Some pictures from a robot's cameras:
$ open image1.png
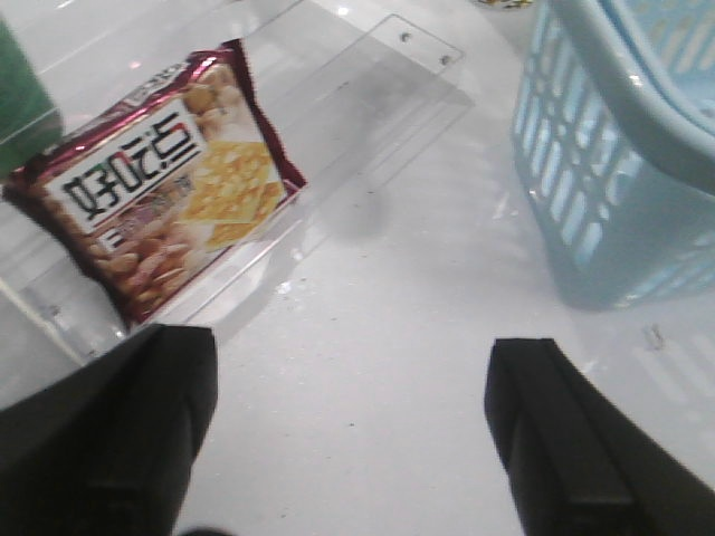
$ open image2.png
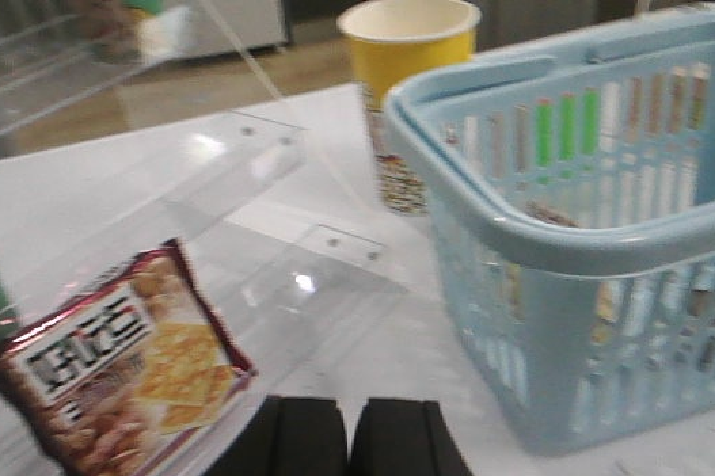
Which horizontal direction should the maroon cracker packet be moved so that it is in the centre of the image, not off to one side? right
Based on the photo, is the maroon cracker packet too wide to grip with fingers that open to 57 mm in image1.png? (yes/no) Yes
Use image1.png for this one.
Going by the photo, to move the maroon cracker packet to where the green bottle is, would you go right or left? left
